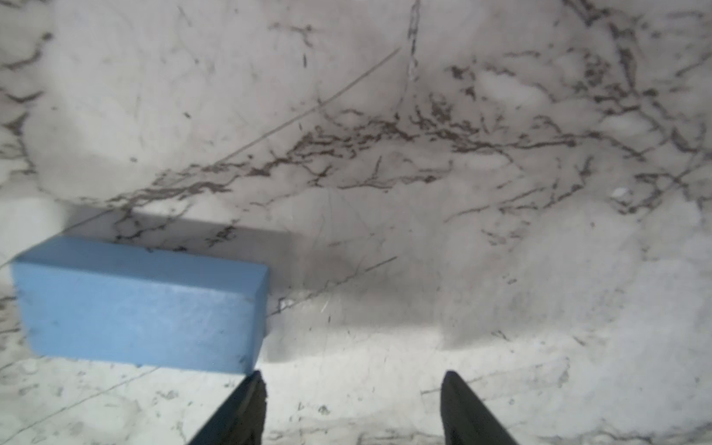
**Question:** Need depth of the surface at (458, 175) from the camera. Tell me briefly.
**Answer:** Looks like 0.085m.

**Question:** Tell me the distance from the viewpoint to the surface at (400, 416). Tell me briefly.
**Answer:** About 0.118m.

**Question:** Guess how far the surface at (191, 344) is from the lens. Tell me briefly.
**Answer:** Around 0.082m.

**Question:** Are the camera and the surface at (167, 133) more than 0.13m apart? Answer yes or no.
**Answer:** No

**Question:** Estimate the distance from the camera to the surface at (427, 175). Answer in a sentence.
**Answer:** It's about 0.085m away.

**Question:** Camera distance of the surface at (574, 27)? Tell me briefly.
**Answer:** Somewhere near 0.074m.

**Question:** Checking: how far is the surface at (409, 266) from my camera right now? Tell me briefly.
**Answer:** 0.094m from the camera.

